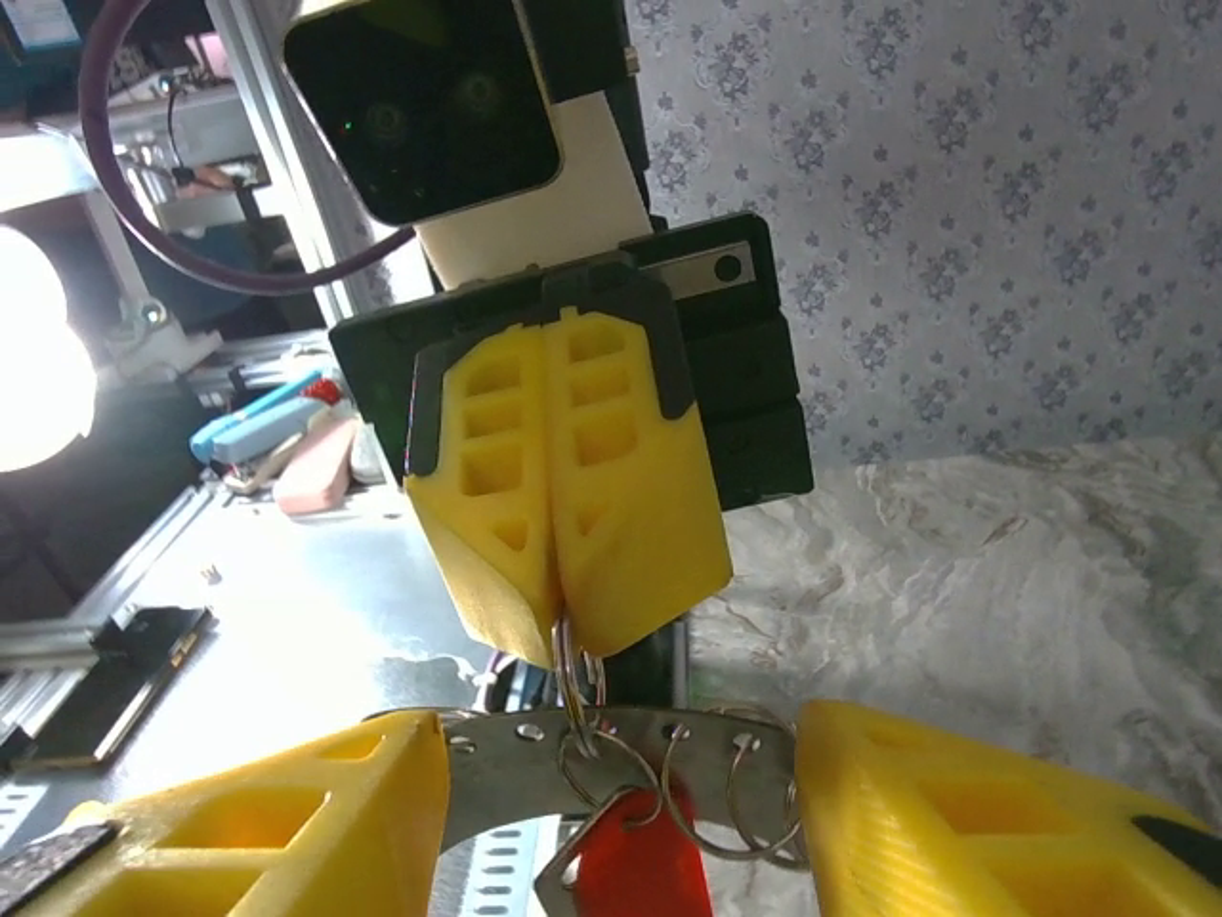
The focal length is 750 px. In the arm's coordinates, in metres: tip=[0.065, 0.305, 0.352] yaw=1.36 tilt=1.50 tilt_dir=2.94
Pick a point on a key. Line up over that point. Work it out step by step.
Key: pixel (644, 872)
Where the gripper would land: below the picture
Offset right in the picture: about -0.002 m
Offset up in the picture: about 0.008 m
Picture right, in the arm's axes = (cos(yaw), sin(yaw)) = (cos(1.36), sin(1.36)) = (0.209, 0.978)
Picture up, in the arm's axes = (-sin(yaw), cos(yaw)) = (-0.978, 0.209)
Move = offset right * picture right + offset up * picture up = -0.002 * (0.209, 0.978) + 0.008 * (-0.978, 0.209) = (-0.008, 0.000) m
New position = tip + move = (0.065, 0.305) + (-0.008, 0.000) = (0.057, 0.305) m
Length of the move = sqrt((-0.008)^2 + 0.000^2) = 0.008 m
Lined up before the move (within 0.02 m)? 0.008 < 0.02, so yes
